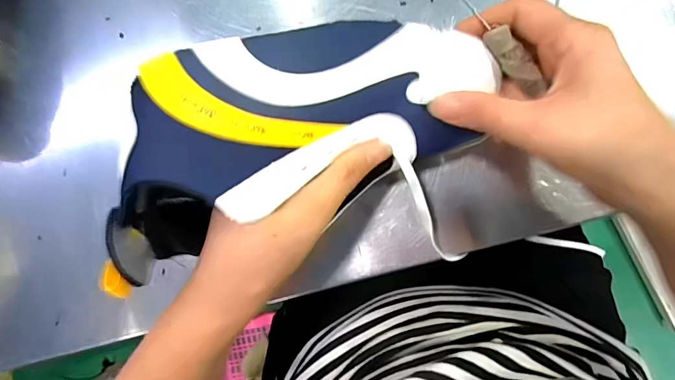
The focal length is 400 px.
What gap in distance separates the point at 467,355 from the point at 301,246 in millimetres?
132

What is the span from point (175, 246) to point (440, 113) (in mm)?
169

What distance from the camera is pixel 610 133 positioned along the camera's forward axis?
7.01 inches

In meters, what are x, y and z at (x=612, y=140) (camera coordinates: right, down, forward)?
(0.121, -0.022, 0.178)

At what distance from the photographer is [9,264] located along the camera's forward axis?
0.37 m

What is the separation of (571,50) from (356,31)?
10.2 centimetres

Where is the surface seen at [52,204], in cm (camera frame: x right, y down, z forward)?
(-26.4, 1.4, 37.5)

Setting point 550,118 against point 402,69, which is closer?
point 550,118

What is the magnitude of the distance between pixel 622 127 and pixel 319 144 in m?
0.14

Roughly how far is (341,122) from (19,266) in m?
0.34

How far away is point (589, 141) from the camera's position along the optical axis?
18.1 cm

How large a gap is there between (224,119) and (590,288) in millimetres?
410

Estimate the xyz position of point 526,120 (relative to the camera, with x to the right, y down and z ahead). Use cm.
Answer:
(8.9, -3.3, 19.0)

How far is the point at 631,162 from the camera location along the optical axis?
17.5 cm

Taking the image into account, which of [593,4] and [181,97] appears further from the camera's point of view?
[593,4]

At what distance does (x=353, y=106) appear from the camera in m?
0.21

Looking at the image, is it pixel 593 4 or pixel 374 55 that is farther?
pixel 593 4

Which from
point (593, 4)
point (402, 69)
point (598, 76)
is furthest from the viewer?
point (593, 4)

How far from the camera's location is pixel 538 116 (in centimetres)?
18.7

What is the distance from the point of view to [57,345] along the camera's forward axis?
360mm

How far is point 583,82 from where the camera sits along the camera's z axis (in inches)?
7.30

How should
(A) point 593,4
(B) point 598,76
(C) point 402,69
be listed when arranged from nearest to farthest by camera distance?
1. (B) point 598,76
2. (C) point 402,69
3. (A) point 593,4

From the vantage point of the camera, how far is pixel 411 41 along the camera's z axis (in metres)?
0.21
